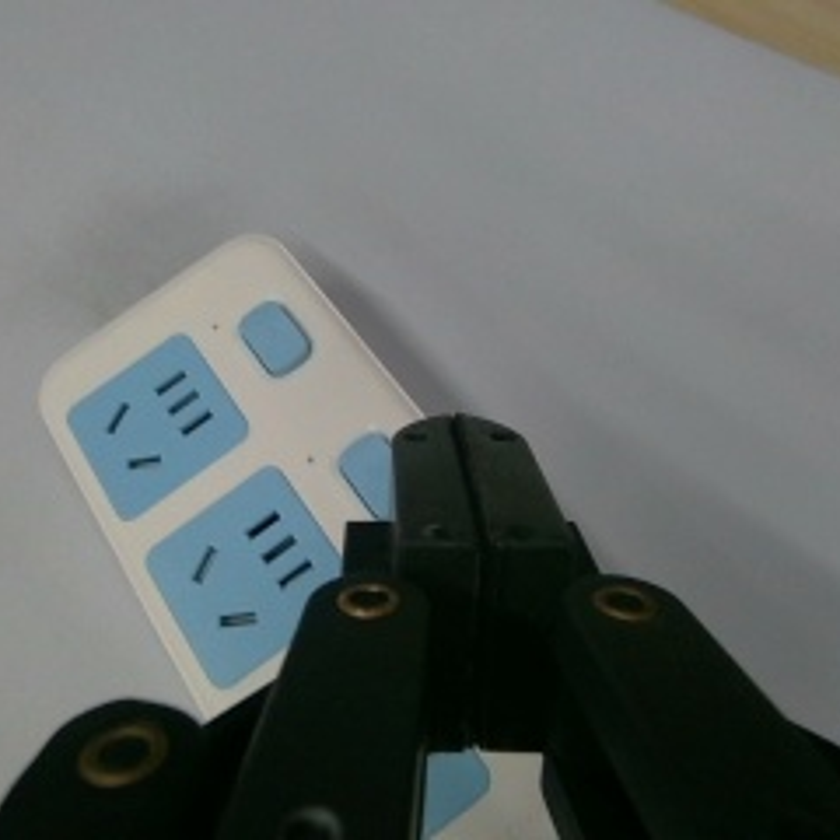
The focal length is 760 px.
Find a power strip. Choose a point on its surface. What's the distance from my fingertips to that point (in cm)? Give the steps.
Where the fingertips would meet: pixel (433, 464), depth ≈ 11.2 cm
Power strip: pixel (229, 411), depth ≈ 16.8 cm
Ahead = object depth - fingertip depth = 16.8 - 11.2 = 5.6 cm
Right of the fingertips ≈ -4.0 cm
Down from the fingertips ≈ -0.8 cm
Distance = sqrt(ahead^2 + right^2 + down^2) = sqrt(5.6^2 + (-4.0)^2 + (-0.8)^2) = 6.9 cm
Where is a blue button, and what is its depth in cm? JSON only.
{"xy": [274, 337], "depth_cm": 17.1}
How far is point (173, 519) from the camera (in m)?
0.161
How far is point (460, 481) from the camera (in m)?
0.089
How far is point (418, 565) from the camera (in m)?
0.077
